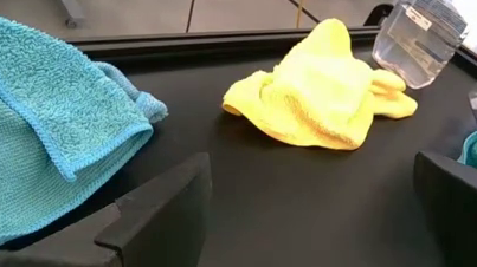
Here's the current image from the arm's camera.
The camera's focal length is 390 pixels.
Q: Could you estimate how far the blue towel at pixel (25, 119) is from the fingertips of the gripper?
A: 17.2 cm
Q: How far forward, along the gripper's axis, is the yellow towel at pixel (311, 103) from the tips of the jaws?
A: 21.9 cm
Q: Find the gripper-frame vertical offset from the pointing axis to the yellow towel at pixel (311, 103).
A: down by 5.5 cm
